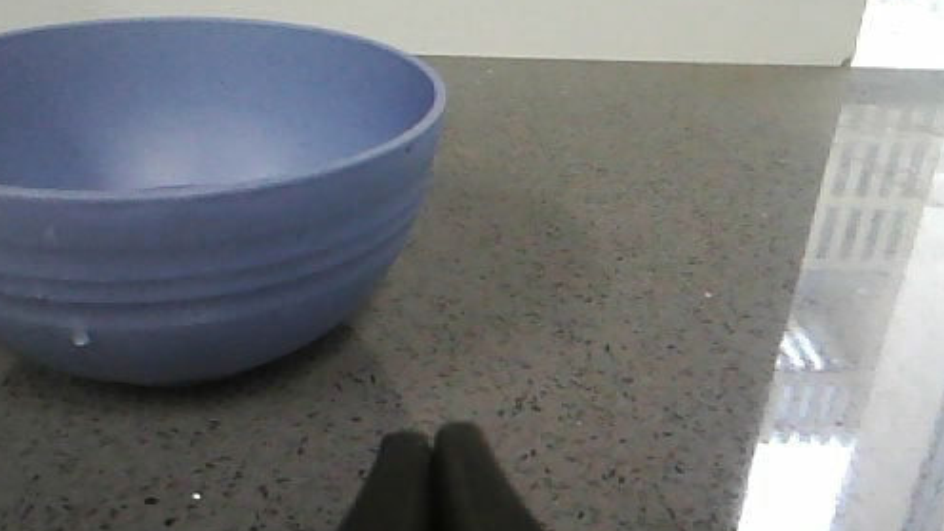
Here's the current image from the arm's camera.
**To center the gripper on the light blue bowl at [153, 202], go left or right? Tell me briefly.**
Left.

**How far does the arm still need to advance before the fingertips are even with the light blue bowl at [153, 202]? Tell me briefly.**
About 7.7 centimetres along the axis.

